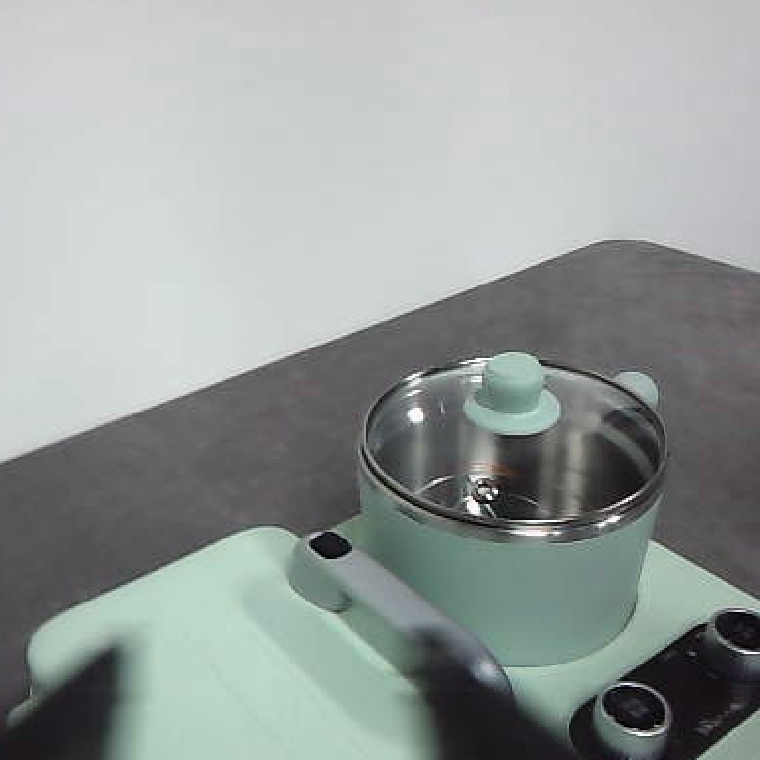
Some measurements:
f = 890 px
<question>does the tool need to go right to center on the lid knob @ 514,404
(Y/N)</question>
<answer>Y</answer>
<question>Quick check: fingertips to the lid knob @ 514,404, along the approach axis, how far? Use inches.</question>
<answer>Around 12.8 in</answer>
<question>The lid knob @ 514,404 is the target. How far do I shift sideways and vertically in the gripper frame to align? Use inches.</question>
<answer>Right 4.8 in / down 2.7 in</answer>
